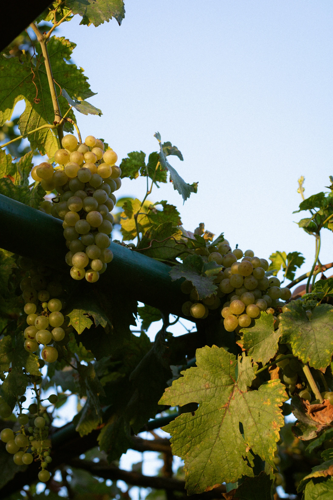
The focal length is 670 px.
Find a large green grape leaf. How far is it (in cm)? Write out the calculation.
Location: (223, 418)
Endpoints: (213, 487), (232, 354)
Size in pixels = sqrt((232 - 213)^2 + (487 - 354)^2) = 134 px
Actual size ≈ 13.6 cm
Distance from the camera = focal length * actual size / size in pixels = 670 * 13.6 / 134 = 68.0 cm
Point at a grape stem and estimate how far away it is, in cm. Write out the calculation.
Location: (50, 77)
Endpoints: (34, 22), (60, 146)
Size in pixels = sqrt((60 - 34)^2 + (146 - 22)^2) = 127 px
Actual size ≈ 14.5 cm
Distance from the camera = focal length * actual size / size in pixels = 670 * 14.5 / 127 = 76.5 cm
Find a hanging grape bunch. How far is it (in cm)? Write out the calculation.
Location: (83, 202)
Endpoints: (74, 136), (90, 282)
Size in pixels = sqrt((90 - 74)^2 + (282 - 136)^2) = 147 px
Actual size ≈ 15.4 cm
Distance from the camera = focal length * actual size / size in pixels = 670 * 15.4 / 147 = 70.2 cm
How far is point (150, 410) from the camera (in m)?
0.86
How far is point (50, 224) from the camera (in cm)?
68.1
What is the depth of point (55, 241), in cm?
68.2
